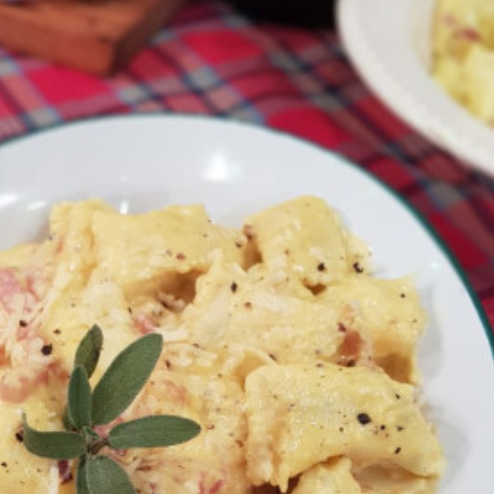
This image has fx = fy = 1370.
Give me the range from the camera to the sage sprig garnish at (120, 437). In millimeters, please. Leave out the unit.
386
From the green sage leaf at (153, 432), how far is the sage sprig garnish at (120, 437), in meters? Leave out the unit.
0.009
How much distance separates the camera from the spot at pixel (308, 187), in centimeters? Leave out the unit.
49.8
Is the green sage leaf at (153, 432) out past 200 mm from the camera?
yes
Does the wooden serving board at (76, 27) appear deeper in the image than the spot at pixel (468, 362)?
yes
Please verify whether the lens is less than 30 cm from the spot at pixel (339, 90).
no
